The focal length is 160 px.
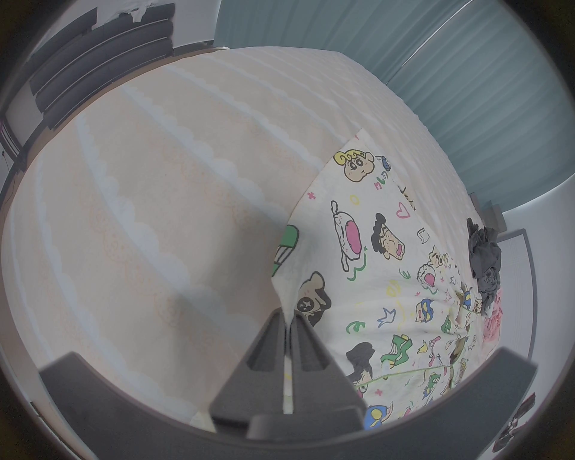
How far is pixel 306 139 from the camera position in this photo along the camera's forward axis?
159 millimetres

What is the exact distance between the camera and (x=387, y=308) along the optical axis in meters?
0.123

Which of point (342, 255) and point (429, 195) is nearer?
point (342, 255)

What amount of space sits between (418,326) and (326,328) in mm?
136

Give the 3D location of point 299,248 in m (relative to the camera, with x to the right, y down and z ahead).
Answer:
(0.009, 0.013, 0.112)

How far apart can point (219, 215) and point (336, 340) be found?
12.6 centimetres

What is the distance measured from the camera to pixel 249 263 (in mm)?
100

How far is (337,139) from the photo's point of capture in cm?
18.1

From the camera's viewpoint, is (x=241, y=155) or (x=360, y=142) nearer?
(x=241, y=155)

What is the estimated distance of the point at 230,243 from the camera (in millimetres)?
100

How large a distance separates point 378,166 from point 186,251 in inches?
9.23

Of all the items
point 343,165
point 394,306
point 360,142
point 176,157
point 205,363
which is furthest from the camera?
point 360,142

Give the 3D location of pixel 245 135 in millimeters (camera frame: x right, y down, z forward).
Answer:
(-41, -92, 132)

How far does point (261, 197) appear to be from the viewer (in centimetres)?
11.8

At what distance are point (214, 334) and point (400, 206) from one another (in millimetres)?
236

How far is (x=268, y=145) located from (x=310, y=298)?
138 millimetres

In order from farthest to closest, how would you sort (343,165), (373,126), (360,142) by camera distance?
1. (373,126)
2. (360,142)
3. (343,165)

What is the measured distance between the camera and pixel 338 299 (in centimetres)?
11.1

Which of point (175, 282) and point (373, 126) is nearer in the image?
point (175, 282)

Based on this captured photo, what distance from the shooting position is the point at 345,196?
0.144 meters

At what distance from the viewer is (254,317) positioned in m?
0.090

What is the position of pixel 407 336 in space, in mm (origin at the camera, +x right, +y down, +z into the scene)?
(130, 115, 122)

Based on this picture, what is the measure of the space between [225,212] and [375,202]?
154mm
